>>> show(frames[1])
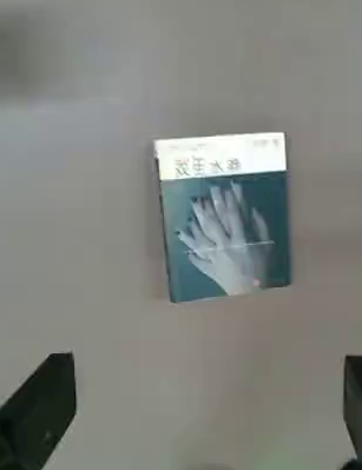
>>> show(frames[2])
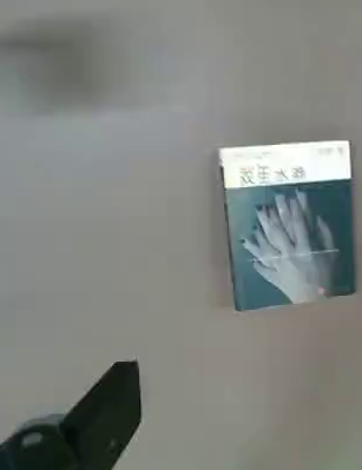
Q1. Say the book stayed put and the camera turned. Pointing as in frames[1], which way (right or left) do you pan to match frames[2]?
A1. left

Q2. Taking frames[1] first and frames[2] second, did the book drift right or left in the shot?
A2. right

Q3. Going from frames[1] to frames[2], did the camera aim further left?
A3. yes

